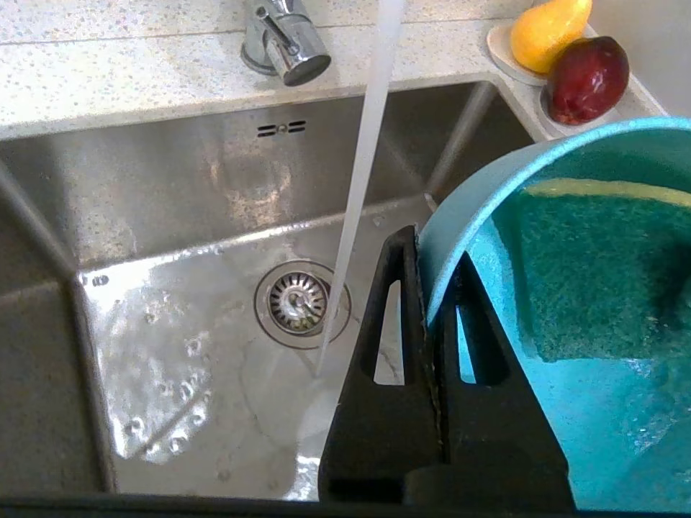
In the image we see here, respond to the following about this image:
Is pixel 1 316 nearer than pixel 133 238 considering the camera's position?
Yes

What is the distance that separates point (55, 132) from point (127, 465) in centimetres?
31.4

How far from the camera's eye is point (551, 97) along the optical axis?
45.2cm

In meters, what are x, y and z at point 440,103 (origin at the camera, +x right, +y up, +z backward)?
(0.105, 0.170, -0.510)

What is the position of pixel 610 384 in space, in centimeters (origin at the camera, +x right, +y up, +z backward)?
(10.6, -5.0, -17.9)

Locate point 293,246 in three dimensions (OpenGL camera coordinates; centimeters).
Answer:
(-6.6, 1.6, -61.2)

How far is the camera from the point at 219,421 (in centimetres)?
50.3

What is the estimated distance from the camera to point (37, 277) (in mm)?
432

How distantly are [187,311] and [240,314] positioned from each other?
5.9 centimetres

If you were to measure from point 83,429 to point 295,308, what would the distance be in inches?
9.67

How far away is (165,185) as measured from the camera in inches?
18.31

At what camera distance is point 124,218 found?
19.08 inches

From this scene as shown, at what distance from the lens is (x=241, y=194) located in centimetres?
52.1

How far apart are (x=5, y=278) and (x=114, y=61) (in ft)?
0.660

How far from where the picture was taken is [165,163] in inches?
17.36

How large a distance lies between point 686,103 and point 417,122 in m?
0.268

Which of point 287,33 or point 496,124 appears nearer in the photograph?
point 287,33

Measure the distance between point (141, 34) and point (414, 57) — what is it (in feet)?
0.865

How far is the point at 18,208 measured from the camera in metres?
0.409

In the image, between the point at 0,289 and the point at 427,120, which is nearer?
the point at 0,289

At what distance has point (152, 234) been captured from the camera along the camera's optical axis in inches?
20.51
